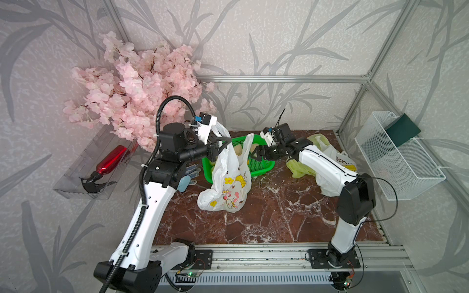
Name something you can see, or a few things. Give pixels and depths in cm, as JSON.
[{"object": "red spray bottle", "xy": [92, 185], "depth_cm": 59.7}, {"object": "aluminium front rail", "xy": [375, 258], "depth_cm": 76.4}]
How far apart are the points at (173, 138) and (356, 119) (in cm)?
109.6
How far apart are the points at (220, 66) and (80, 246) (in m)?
0.930
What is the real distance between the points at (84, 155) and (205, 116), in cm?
46.9
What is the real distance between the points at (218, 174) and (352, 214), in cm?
43.2
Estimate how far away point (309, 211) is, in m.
0.884
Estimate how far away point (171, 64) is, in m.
0.738
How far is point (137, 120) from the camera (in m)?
0.582
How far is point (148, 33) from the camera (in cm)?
80.8
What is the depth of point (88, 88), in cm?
58.3
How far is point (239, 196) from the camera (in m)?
0.807
